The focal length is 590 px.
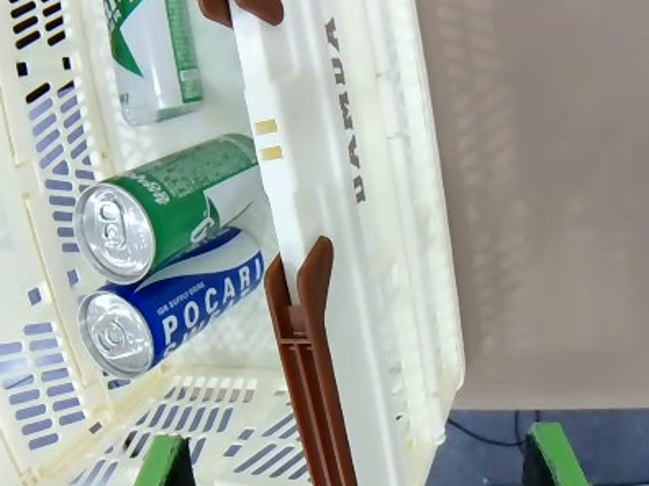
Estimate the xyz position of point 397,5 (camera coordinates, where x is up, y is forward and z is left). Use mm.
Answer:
(125, 294, -37)

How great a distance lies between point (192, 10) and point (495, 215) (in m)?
0.235

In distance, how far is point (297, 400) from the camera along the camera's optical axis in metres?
0.180

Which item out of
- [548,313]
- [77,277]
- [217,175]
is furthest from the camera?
[77,277]

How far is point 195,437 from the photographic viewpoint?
0.362 m

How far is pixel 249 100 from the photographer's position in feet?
0.530

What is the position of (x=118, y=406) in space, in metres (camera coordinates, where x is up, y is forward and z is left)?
(-0.118, 0.409, 0.153)

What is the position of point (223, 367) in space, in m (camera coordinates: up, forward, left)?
(-0.095, 0.448, 0.078)

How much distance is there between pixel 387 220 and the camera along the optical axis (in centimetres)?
25.9

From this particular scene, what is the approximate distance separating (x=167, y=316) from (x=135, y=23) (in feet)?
0.579

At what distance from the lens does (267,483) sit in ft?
1.001

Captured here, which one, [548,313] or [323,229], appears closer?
[323,229]

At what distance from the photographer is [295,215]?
169 mm

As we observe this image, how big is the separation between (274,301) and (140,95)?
228 mm

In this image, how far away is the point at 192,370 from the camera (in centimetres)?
45.4

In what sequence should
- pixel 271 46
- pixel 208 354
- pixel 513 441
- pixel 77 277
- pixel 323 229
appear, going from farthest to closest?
pixel 513 441 > pixel 208 354 > pixel 77 277 > pixel 323 229 > pixel 271 46

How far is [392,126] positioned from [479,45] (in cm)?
9.1

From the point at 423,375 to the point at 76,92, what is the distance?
30.8cm

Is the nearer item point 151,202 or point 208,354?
point 151,202

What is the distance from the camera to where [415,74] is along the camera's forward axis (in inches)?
12.27

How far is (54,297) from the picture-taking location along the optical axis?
1.211 ft

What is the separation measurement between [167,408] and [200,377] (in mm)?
42

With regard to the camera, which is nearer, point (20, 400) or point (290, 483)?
point (290, 483)
